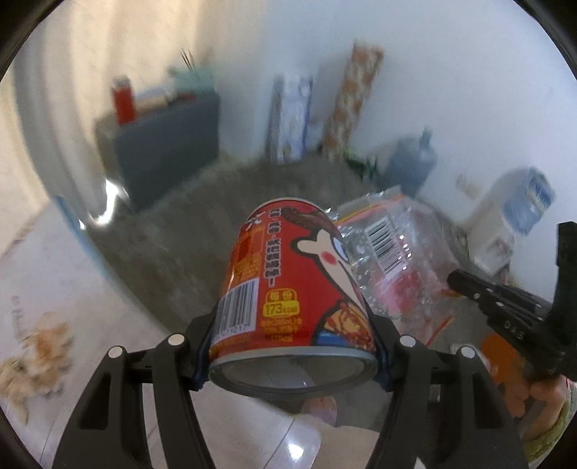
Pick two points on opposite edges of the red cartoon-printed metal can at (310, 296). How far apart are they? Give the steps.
Physical size ≈ 6.0 cm
Opposite edges: (218, 304), (360, 292)
Size in pixels = √((360 − 218)² + (304 − 292)²) = 143 px
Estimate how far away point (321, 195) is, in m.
1.085
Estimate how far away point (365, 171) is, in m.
1.236
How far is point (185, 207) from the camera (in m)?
0.893
